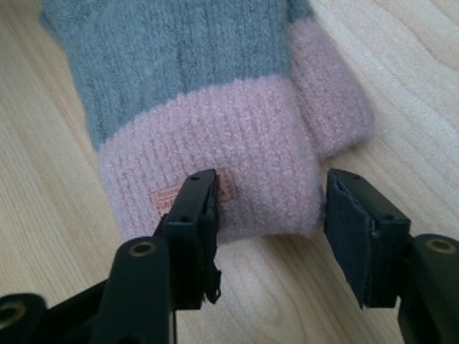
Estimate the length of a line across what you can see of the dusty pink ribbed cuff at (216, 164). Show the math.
Physical size ≈ 6.8 cm
Endpoints: (102, 180), (311, 152)
Size in pixels = √((311 - 102)² + (180 - 152)²) = 211 px
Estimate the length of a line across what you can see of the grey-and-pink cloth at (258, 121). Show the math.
Physical size ≈ 11.4 cm
Endpoints: (88, 121), (372, 121)
Size in pixels = 372 - 88 = 284 px
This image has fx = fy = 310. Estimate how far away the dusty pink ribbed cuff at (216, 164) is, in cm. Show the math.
Distance from the camera = focal length × physical size / size in pixels = 310 × 6.8 / 211 = 10.0 cm
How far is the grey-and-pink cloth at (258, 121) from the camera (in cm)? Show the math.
Distance from the camera = focal length × physical size / size in pixels = 310 × 11.4 / 284 = 12.4 cm
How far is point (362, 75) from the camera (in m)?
0.125
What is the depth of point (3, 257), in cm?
15.7
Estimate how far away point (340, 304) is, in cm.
11.9
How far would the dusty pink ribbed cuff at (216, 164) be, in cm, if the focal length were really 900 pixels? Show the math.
Distance from the camera = focal length × physical size / size in pixels = 900 × 6.8 / 211 = 29.0 cm
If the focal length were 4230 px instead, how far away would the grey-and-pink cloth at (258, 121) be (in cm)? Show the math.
Distance from the camera = focal length × physical size / size in pixels = 4230 × 11.4 / 284 = 169.8 cm
